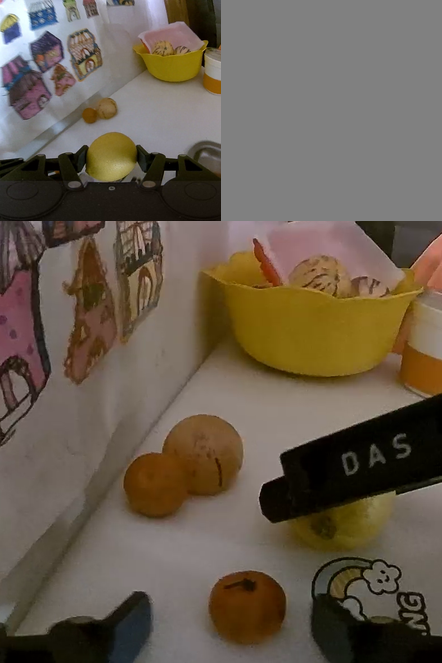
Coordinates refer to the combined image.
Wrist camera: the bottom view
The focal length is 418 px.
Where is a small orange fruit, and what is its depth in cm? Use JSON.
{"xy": [247, 608], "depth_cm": 15.1}
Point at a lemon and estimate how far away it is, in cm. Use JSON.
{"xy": [346, 529], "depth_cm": 17.6}
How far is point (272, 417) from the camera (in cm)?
31.8
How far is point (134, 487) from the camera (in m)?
0.20
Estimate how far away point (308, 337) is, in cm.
33.4
